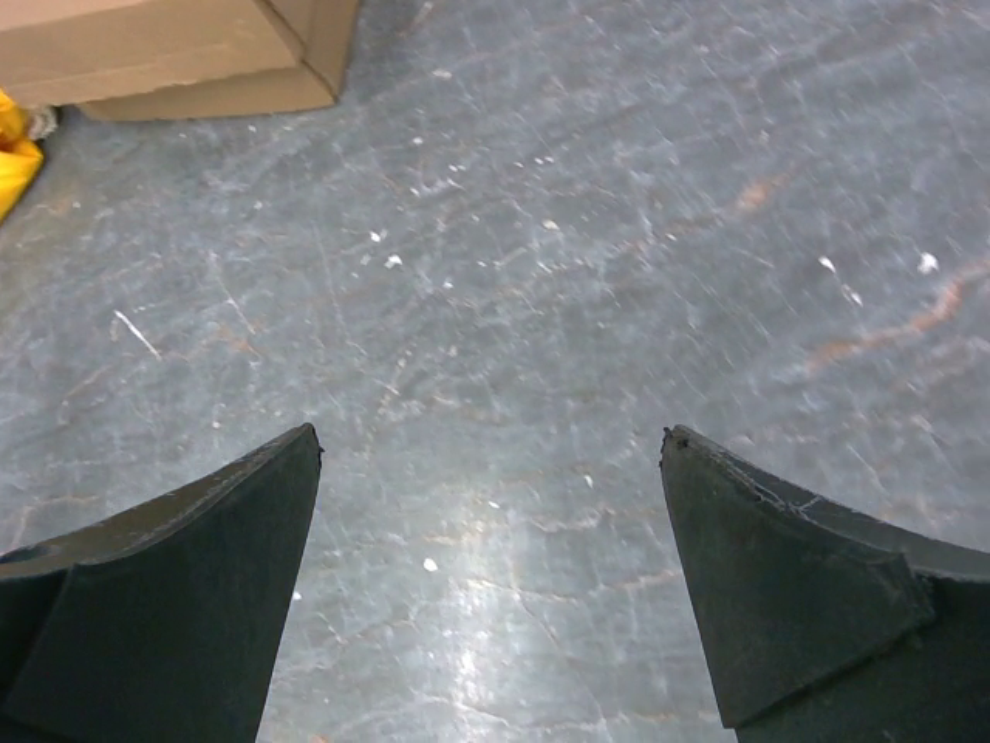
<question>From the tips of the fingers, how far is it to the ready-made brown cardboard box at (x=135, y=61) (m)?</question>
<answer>about 0.430 m</answer>
